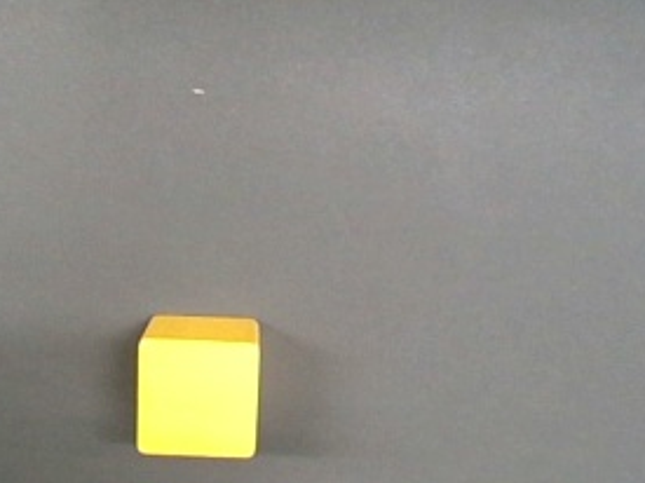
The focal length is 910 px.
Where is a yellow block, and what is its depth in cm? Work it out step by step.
Pixel: (195, 388)
Opposite edges: (138, 385), (260, 389)
Size in the image = √((260 − 138)² + (389 − 385)²) = 122 px
Real size ≈ 5.0 cm
Depth = focal length × real size / size in the image = 910 × 5.0 / 122 = 37.3 cm
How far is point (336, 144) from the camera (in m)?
0.41
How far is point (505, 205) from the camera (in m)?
0.41
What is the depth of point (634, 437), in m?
0.42
